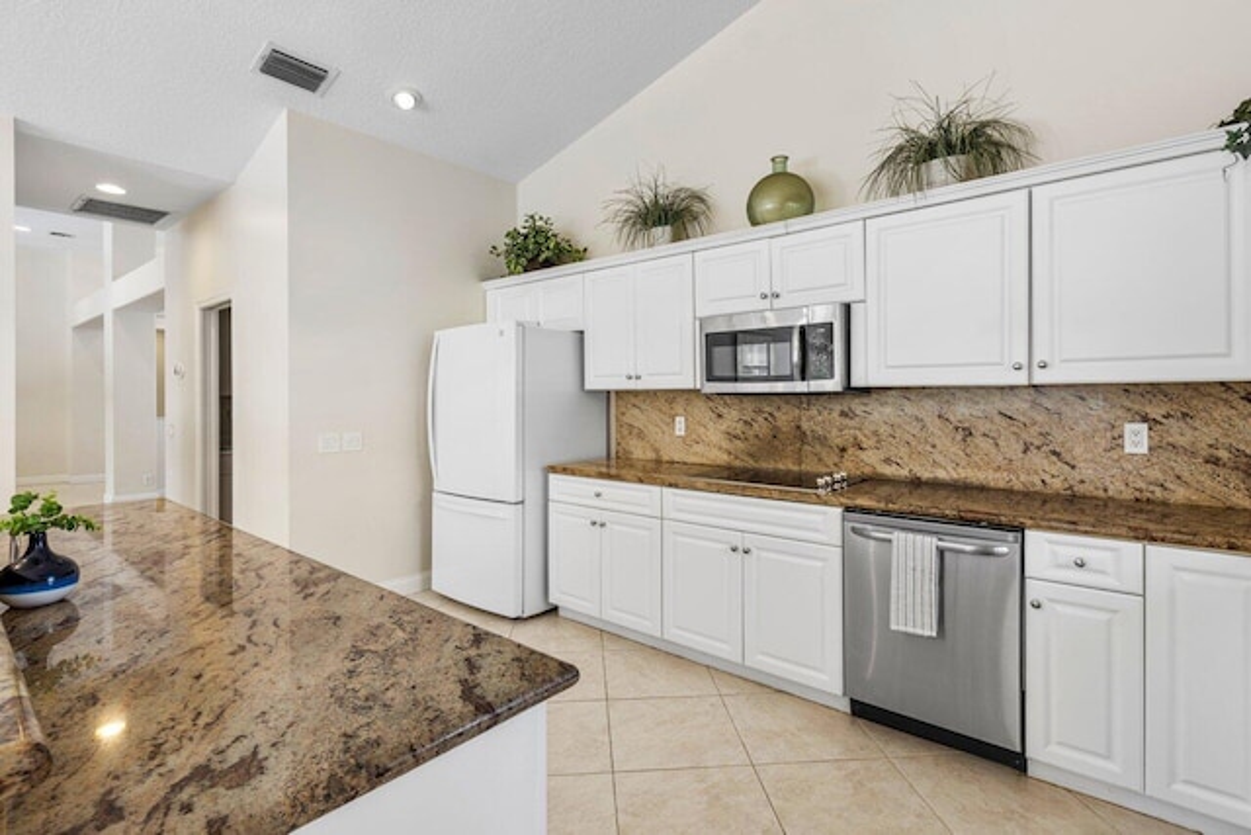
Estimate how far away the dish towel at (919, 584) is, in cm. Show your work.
Opposite edges: (917, 533), (915, 635)
Physical size: about 36.8 cm
Apparent size = sqrt((917 - 915)^2 + (635 - 533)^2) = 102 px
Focal length: about 630 px
Distance = focal length * physical size / apparent size = 630 * 36.8 / 102 = 227.3 cm
